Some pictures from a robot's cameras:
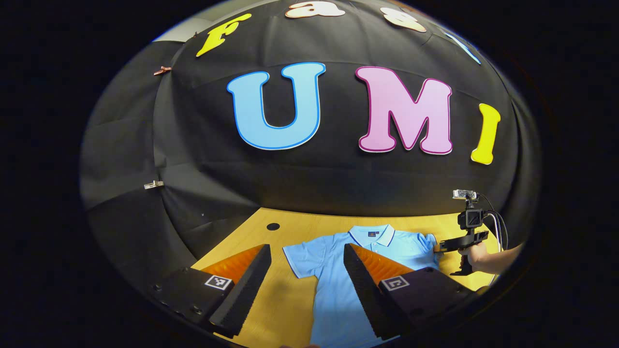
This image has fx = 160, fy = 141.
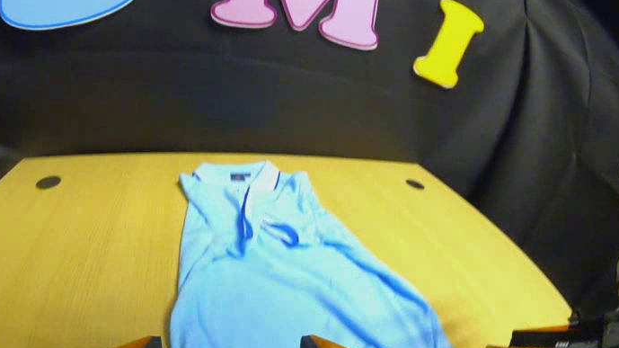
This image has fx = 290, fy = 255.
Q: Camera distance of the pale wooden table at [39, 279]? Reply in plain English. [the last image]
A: The pale wooden table at [39, 279] sits 18.9 cm from the camera.
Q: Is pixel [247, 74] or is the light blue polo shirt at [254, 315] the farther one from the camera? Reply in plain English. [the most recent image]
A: Checking pixel [247, 74] against the light blue polo shirt at [254, 315], the farther from the camera turns out to be pixel [247, 74].
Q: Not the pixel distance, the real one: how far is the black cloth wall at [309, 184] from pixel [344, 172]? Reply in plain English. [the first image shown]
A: As the crow flies, the black cloth wall at [309, 184] to pixel [344, 172] is 13.0 cm.
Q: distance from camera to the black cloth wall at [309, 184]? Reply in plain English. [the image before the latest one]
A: The black cloth wall at [309, 184] is at a depth of 53.2 cm.
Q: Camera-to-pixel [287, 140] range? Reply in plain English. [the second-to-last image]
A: Along the camera's viewing axis, pixel [287, 140] is 44.9 cm out.
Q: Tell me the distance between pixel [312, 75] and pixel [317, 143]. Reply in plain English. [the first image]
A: The direct distance between pixel [312, 75] and pixel [317, 143] works out to 23.7 cm.
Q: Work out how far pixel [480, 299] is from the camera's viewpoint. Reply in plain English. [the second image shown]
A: The distance between the camera and pixel [480, 299] comes out to 34.6 cm.
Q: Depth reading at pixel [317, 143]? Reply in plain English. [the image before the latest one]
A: The distance between the lens and pixel [317, 143] is 44.7 cm.
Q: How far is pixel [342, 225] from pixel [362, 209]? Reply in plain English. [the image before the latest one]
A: Measured point to point, pixel [342, 225] and pixel [362, 209] are 10.2 cm apart.
